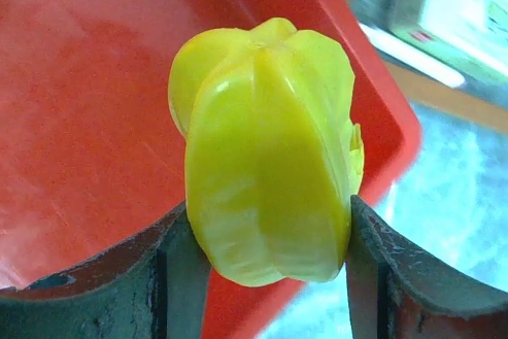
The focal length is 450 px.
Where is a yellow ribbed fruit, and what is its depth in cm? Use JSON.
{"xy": [269, 154], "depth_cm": 10.1}
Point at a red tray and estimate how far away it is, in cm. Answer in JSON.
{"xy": [17, 154], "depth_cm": 23.1}
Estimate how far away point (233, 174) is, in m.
0.104
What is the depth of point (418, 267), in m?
0.084
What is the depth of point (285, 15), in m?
0.256
